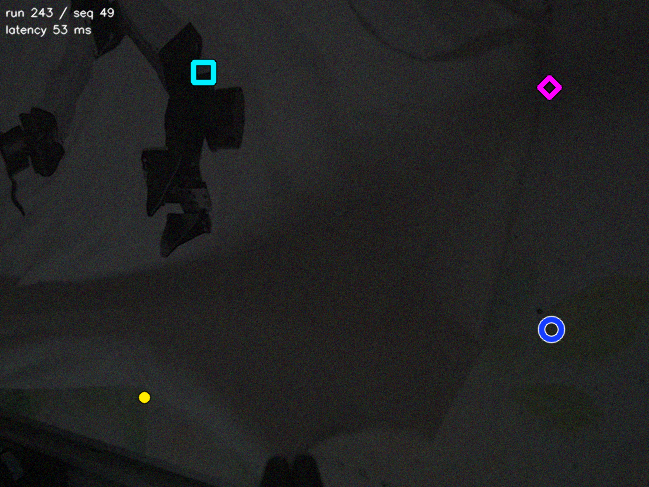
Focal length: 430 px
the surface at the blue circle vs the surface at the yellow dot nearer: surface at the blue circle
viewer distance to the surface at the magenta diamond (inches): 8.1
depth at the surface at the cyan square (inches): 11.2
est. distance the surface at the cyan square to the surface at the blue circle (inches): 9.9
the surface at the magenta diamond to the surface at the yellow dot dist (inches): 14.2
